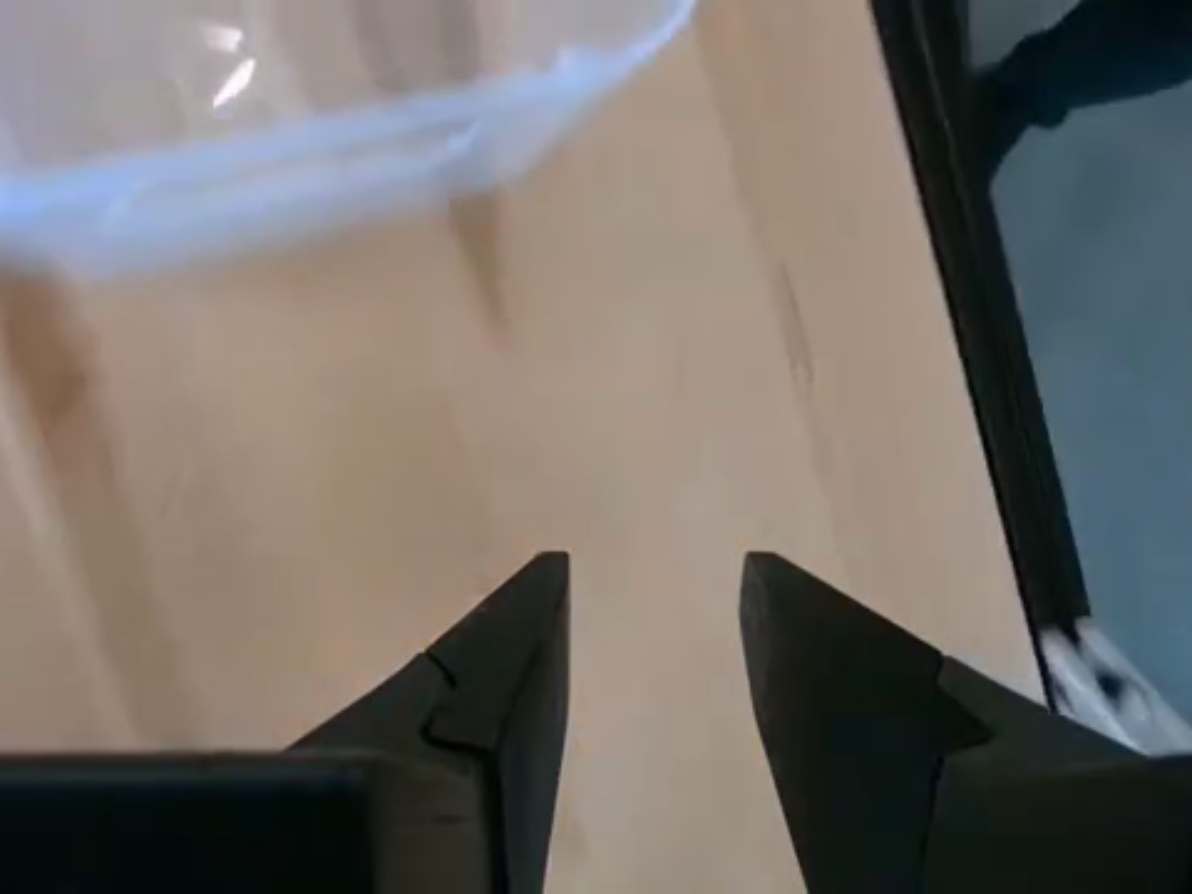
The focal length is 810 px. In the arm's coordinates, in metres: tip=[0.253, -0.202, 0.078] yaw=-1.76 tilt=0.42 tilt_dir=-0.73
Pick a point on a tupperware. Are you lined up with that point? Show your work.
Tupperware: pixel (244, 137)
Spot straight below the gripper: (558, 537)
Error right in the image ≈ -0.071 m
Error up in the image ≈ 0.090 m
Image right, in the arm's axes = (cos(yaw), sin(yaw)) = (cos(-1.76), sin(-1.76)) = (-0.188, -0.982)
Image up, in the arm's axes = (-sin(yaw), cos(yaw)) = (0.982, -0.188)
Move = error right * image right + error up * image up = -0.071 * (-0.188, -0.982) + 0.090 * (0.982, -0.188) = (0.102, 0.053) m
New position = tip + move = (0.253, -0.202) + (0.102, 0.053) = (0.355, -0.149) m
Length of the move = sqrt(0.102^2 + 0.053^2) = 0.115 m
Lined up (within 0.02 m)? 0.115 >= 0.02, so no
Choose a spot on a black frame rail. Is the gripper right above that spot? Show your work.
Black frame rail: pixel (964, 274)
Spot straight below the gripper: (558, 537)
Error right in the image ≈ 0.111 m
Error up in the image ≈ 0.069 m
Image right, in the arm's axes = (cos(yaw), sin(yaw)) = (cos(-1.76), sin(-1.76)) = (-0.188, -0.982)
Image up, in the arm's axes = (-sin(yaw), cos(yaw)) = (0.982, -0.188)
Move = error right * image right + error up * image up = 0.111 * (-0.188, -0.982) + 0.069 * (0.982, -0.188) = (0.047, -0.122) m
New position = tip + move = (0.253, -0.202) + (0.047, -0.122) = (0.300, -0.324) m
Length of the move = sqrt(0.047^2 + (-0.122)^2) = 0.131 m
Lined up (within 0.02 m)? 0.131 >= 0.02, so no
